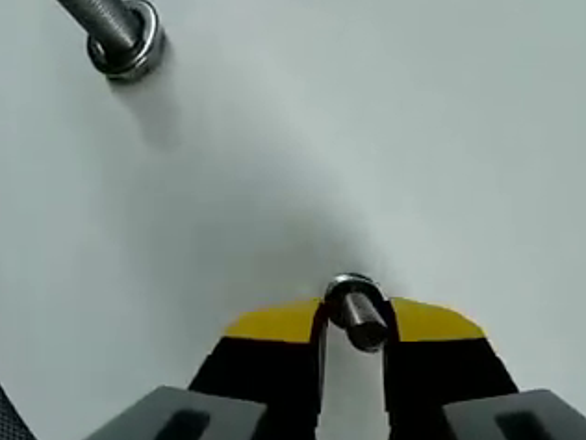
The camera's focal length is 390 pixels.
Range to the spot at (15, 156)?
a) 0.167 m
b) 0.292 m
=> a
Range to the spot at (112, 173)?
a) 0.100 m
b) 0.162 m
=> b
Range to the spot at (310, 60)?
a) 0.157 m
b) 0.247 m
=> a
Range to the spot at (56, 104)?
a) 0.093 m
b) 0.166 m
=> b
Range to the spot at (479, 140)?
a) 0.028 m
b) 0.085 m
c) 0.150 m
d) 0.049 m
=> c
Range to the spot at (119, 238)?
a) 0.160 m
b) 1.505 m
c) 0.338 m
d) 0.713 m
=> a
